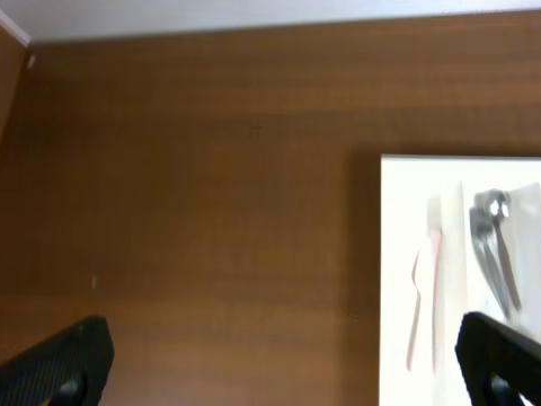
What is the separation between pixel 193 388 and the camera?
446 mm

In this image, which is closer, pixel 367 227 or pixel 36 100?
pixel 367 227

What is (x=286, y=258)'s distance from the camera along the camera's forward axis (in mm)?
468

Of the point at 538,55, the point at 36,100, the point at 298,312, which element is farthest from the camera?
the point at 36,100

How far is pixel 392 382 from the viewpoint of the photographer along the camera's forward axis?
40.5cm

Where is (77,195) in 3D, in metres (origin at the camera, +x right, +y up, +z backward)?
(-0.285, 0.011, -0.551)

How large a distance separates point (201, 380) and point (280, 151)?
0.31 meters

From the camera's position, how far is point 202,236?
0.50 metres

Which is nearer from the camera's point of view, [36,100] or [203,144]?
[203,144]

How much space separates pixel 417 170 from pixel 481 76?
0.627 ft

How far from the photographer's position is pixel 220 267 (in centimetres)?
48.1

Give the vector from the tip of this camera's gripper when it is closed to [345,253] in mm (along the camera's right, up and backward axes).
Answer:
(91, -29, -361)

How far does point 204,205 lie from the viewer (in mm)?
509

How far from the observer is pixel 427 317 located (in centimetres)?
41.6

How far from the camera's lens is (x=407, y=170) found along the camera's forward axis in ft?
1.39

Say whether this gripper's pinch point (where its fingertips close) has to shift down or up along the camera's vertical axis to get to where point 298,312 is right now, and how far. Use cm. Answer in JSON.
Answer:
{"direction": "down", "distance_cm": 10.1}

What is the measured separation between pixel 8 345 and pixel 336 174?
0.50m

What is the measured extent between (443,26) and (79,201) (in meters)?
0.59

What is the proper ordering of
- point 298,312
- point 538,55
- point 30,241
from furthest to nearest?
point 30,241, point 538,55, point 298,312

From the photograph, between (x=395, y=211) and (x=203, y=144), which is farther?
(x=203, y=144)

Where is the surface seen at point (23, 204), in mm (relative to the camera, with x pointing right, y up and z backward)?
(-372, -3, -564)

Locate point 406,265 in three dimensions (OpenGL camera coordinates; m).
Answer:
(0.165, -0.076, -0.436)

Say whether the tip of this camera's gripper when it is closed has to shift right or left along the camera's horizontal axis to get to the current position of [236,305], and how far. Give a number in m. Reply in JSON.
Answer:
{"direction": "left", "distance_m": 0.047}

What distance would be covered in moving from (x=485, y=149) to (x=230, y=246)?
1.162 feet

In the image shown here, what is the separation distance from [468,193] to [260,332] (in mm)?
299

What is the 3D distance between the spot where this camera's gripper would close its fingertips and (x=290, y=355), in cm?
37.2

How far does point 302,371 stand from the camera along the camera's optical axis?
1.404 feet
